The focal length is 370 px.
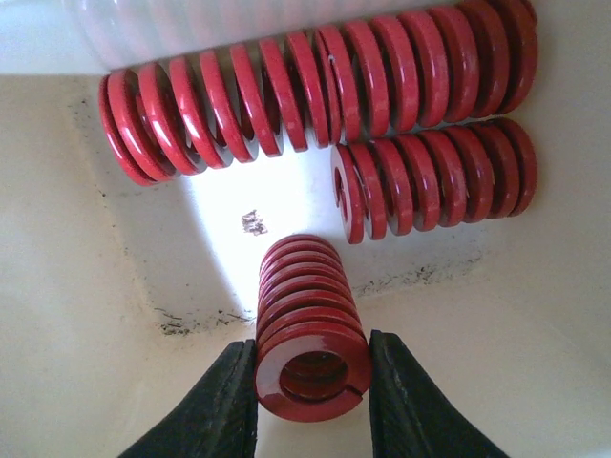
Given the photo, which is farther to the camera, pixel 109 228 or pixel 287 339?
pixel 109 228

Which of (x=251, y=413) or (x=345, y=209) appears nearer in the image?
(x=251, y=413)

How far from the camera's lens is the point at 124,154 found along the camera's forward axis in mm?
92

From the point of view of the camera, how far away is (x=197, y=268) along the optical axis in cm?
13.0

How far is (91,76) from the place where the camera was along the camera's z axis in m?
0.10

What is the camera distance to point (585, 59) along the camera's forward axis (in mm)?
84

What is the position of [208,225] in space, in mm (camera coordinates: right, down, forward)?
(-32, -1, 124)

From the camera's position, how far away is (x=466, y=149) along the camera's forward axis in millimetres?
99

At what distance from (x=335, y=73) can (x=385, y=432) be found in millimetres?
81

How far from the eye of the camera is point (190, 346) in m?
0.14

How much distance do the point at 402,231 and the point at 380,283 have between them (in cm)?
4.2

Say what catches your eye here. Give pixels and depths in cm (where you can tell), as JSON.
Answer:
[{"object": "large spring", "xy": [315, 91], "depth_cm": 8.7}, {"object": "shorter spring", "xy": [433, 181], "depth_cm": 9.7}, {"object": "small white tray", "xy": [76, 287]}]

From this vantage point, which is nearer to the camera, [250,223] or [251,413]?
[251,413]

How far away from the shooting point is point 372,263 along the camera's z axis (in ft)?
0.45

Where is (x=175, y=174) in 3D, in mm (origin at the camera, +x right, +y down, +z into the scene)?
(-35, -15, 101)

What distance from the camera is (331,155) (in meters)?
0.11

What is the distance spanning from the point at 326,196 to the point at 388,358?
61 mm

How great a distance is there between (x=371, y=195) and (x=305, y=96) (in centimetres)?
3.0
